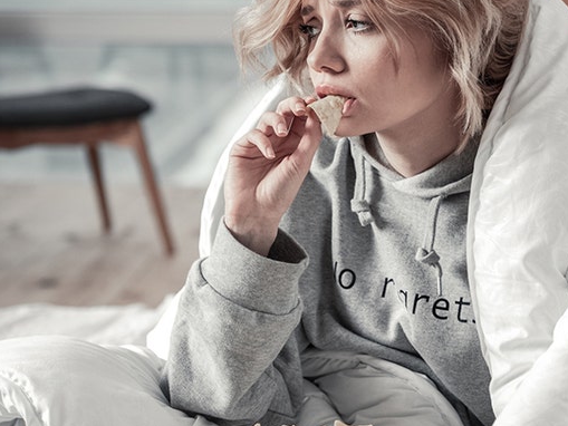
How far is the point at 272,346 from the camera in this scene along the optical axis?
4.81 feet

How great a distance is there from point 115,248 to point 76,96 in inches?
17.5

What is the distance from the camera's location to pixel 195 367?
1.50m

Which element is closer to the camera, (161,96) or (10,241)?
(10,241)

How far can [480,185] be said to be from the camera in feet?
4.83

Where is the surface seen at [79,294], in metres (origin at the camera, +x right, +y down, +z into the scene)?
(-0.49, 0.20, 3.55)

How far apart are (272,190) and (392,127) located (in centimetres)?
17

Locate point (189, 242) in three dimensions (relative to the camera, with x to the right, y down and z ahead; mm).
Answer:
(-262, 82, 4065)

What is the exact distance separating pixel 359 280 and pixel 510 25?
0.33m

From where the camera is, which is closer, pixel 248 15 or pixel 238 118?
pixel 248 15

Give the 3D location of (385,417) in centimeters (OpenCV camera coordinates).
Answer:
(11, 22, 156)

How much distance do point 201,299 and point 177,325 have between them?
0.06m

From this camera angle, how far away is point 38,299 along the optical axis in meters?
3.52

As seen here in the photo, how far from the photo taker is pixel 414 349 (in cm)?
160

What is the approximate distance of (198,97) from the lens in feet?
16.5

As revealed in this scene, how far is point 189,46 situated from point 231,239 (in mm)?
3554

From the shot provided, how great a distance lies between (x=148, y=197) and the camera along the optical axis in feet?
12.8

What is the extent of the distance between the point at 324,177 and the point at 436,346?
0.78 ft

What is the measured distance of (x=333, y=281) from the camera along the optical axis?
1650 mm

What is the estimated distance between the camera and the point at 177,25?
4886 mm

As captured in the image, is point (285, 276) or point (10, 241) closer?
point (285, 276)

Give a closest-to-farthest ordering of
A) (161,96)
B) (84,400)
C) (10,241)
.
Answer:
(84,400), (10,241), (161,96)

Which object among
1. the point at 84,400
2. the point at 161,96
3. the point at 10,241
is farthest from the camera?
the point at 161,96
